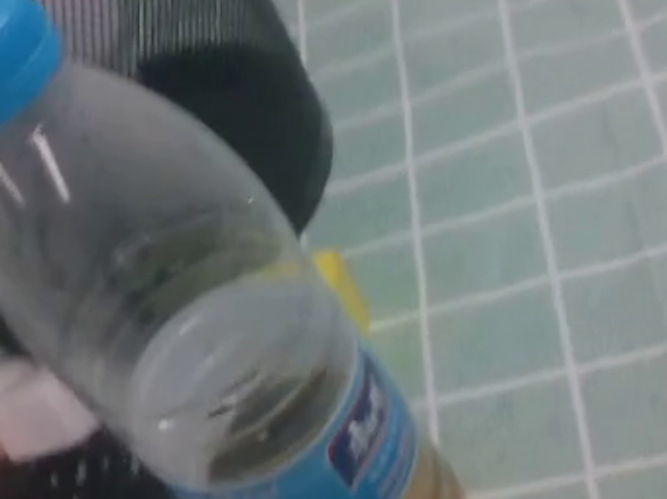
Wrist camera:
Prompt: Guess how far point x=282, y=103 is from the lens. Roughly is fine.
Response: It's 47 centimetres away.

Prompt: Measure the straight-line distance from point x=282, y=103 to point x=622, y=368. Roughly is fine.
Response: Roughly 18 centimetres.

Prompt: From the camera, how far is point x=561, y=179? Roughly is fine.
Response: It's 43 centimetres away.

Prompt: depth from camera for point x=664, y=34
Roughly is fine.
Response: The depth is 46 centimetres.

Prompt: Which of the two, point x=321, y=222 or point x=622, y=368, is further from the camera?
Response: point x=321, y=222

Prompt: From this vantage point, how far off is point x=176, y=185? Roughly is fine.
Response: Looks like 24 centimetres.

